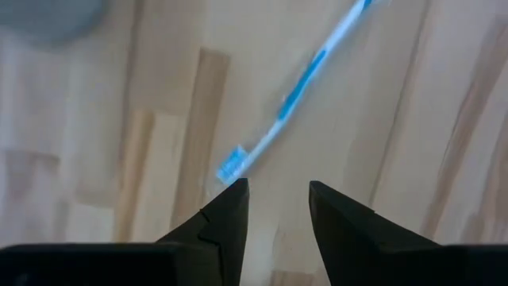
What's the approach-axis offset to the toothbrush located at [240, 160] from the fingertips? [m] 0.086 m.
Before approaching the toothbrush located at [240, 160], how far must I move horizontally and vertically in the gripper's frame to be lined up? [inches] Left: 0.9 in, down: 0.9 in.
